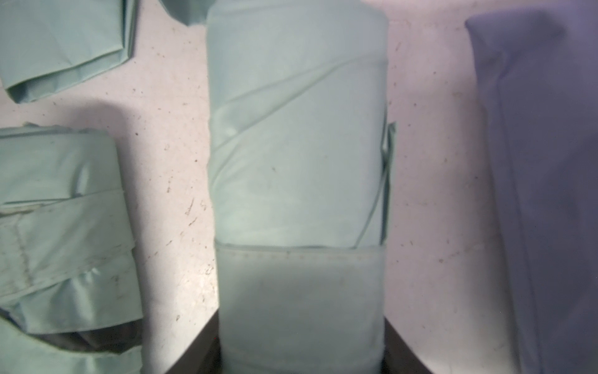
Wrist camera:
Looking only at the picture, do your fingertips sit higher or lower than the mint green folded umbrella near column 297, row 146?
Lower.
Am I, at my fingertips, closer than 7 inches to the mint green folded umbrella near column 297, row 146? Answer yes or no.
Yes.
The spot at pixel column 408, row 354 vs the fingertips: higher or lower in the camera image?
Lower.
